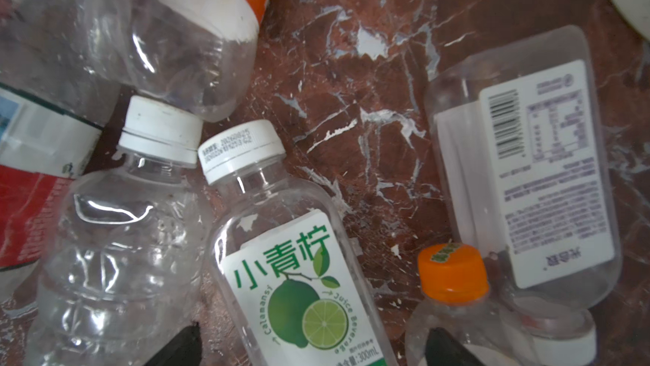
If the image were spun a whole turn in its own plane, would the flat white-label bottle at 523,170 lie to the left or right of the lime-label bottle at 302,279?
Right
If you swept your eyes up from the bottom edge of the picture, which of the flat white-label bottle at 523,170 or the lime-label bottle at 302,279 would you come to first?
The lime-label bottle
If a gripper meant to grasp the rightmost of the flat white-label bottle at 523,170 or the lime-label bottle at 302,279 in the image slipped onto the other one, which did it end up grasping?
The lime-label bottle
A graduated filter darkens the photo progressively toward its top edge. Which of the lime-label bottle at 302,279 or the flat white-label bottle at 523,170 gets darkened more?
The flat white-label bottle
